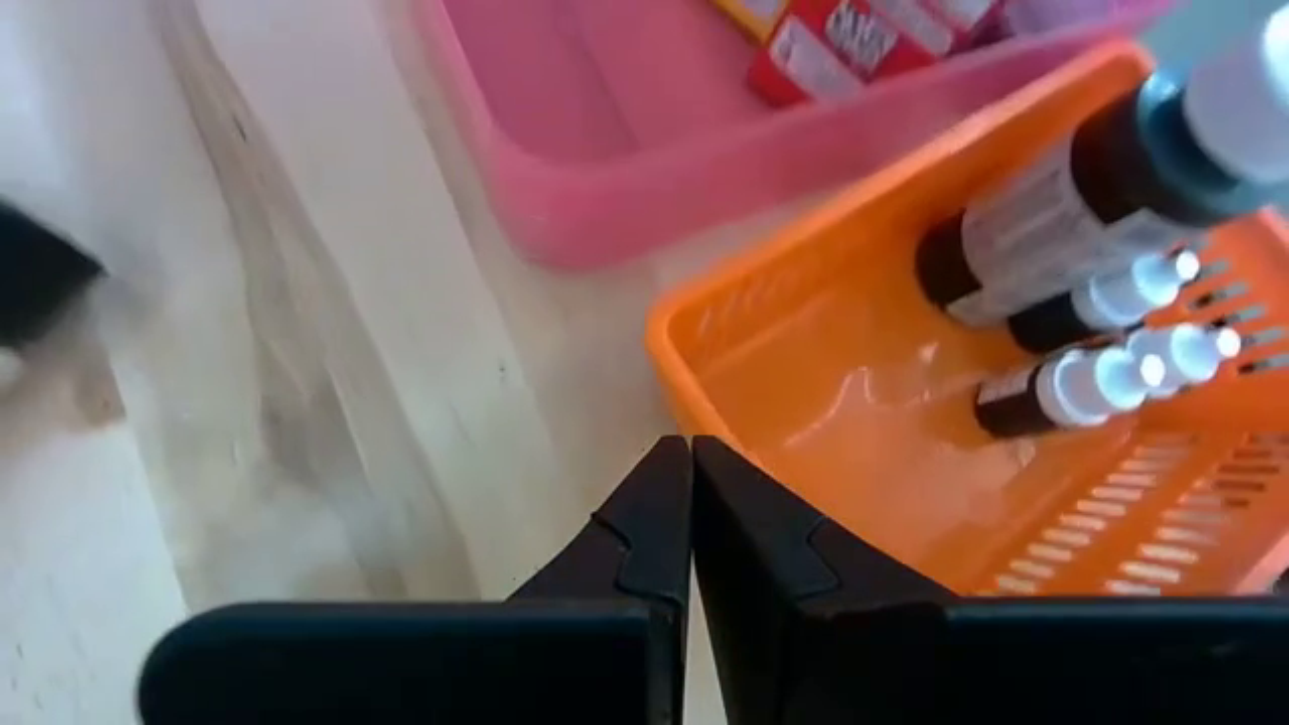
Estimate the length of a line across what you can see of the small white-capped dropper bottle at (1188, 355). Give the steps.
Actual size: about 1.5 cm
Edges: (1177, 325), (1199, 383)
Apparent size = sqrt((1199 - 1177)^2 + (383 - 325)^2) = 62 px
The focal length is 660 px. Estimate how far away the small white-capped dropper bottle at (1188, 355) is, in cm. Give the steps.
Depth = focal length * actual size / apparent size = 660 * 1.5 / 62 = 16.0 cm
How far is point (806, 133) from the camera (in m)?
0.137
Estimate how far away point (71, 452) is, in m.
0.147
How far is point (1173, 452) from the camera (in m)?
0.183
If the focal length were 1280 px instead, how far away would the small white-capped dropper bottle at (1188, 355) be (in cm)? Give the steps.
Depth = focal length * actual size / apparent size = 1280 * 1.5 / 62 = 31.0 cm
